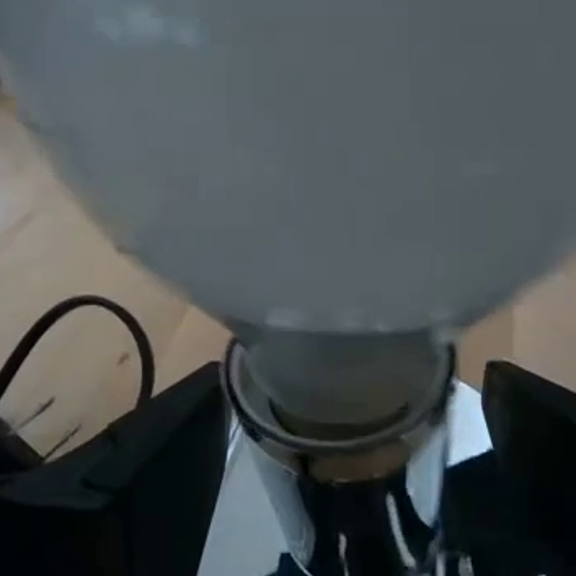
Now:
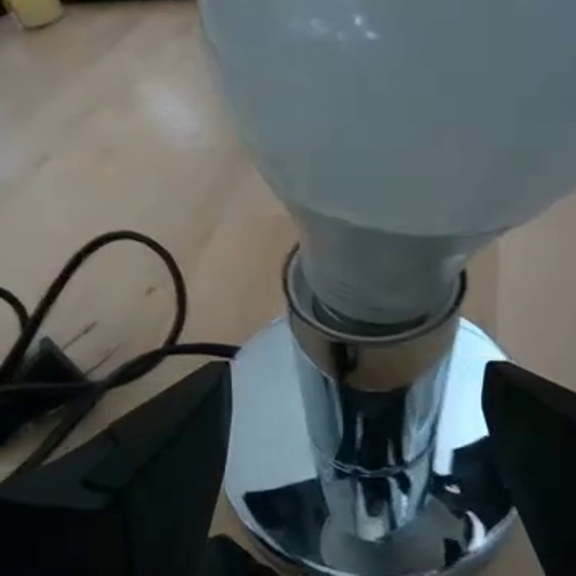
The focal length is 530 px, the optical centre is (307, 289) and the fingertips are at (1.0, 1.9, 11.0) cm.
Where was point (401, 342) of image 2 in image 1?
[381, 441]
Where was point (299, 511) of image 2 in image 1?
out of view
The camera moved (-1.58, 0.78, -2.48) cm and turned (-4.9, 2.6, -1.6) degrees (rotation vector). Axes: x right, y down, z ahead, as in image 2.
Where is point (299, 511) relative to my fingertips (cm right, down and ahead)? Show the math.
In image 1: out of view, so can't triangulate
Depth by eye ≈ 14.6 cm
Right of the camera = (x − centre x) × depth / focal length = (299 − 307) × 14.6 / 530 = -0.2 cm
Down from the camera = (y − centre y) × depth / focal length = (511 − 289) × 14.6 / 530 = 6.1 cm
Offset = (right, down, depth) − fingertips = (-0.2, 6.1, 14.6) − (1.0, 1.9, 11.0) = (-1.2, 4.2, 3.6) cm
Between the fingers? no
